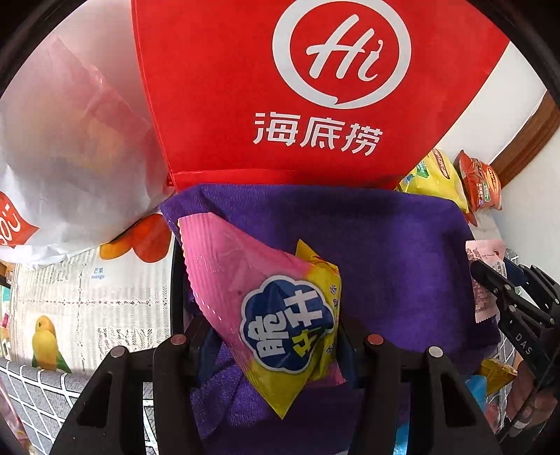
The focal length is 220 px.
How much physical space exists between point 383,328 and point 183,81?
0.229 meters

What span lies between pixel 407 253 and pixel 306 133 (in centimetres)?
16.1

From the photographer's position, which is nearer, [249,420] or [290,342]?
[290,342]

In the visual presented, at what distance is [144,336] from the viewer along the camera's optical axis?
13.6 centimetres

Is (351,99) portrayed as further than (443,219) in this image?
No

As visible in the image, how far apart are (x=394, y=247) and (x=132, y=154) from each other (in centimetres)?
25.7

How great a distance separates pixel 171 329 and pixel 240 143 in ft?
0.426

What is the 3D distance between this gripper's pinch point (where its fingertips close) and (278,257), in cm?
5.5

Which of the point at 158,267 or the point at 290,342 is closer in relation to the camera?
the point at 290,342

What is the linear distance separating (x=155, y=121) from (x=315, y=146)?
4.40 inches

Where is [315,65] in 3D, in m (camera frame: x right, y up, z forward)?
(0.021, 0.098, 0.086)

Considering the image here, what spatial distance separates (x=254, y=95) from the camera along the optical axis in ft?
0.336

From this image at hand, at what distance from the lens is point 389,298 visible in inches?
6.88

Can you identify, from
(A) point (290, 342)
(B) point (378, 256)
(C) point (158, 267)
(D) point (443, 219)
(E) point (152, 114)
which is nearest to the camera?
(A) point (290, 342)

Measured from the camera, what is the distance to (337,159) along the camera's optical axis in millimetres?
157

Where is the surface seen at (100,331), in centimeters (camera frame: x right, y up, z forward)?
(-15.0, -7.5, 12.7)

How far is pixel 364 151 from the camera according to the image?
0.486 ft

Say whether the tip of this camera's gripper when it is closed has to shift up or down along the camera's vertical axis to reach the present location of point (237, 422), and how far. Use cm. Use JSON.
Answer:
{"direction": "down", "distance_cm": 9.1}

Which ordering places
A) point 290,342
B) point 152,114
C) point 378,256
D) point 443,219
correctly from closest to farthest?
point 290,342
point 152,114
point 378,256
point 443,219

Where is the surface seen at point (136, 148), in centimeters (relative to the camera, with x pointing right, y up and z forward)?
(-11.3, 7.7, 13.5)

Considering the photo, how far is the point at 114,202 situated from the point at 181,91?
103 millimetres

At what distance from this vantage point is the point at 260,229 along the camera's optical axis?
0.609 feet

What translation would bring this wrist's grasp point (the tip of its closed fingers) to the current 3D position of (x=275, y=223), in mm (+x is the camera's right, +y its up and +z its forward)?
(0, 52, 57)

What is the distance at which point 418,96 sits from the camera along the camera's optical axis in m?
0.097

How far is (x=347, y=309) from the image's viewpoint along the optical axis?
16.5 centimetres

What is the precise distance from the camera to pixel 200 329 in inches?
3.18

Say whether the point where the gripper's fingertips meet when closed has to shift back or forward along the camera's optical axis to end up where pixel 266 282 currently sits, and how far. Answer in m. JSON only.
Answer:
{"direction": "back", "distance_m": 0.054}
